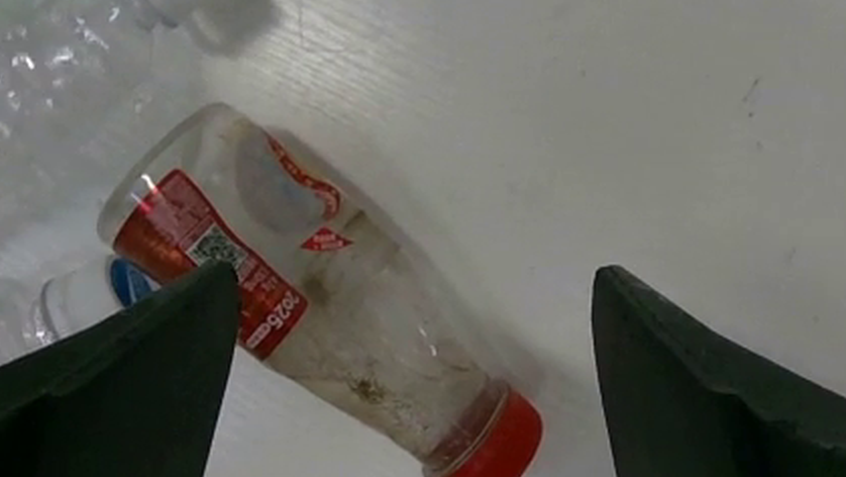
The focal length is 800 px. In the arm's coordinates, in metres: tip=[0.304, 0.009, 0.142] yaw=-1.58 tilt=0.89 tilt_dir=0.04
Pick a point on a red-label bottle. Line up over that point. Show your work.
Red-label bottle: pixel (285, 277)
Spot straight below the gripper: (449, 240)
Gap right in the image: about -0.045 m
Gap up in the image: about -0.008 m
Image right, in the arm's axes = (cos(yaw), sin(yaw)) = (cos(-1.58), sin(-1.58)) = (-0.009, -1.000)
Image up, in the arm's axes = (-sin(yaw), cos(yaw)) = (1.000, -0.009)
Move = gap right * image right + gap up * image up = -0.045 * (-0.009, -1.000) + (-0.008) * (1.000, -0.009) = (-0.008, 0.045) m
Goal = tip + move = (0.304, 0.009) + (-0.008, 0.045) = (0.296, 0.054) m
Distance to move = sqrt((-0.008)^2 + 0.045^2) = 0.046 m
Lined up before the move (within 0.02 m)? 0.046 >= 0.02, so no
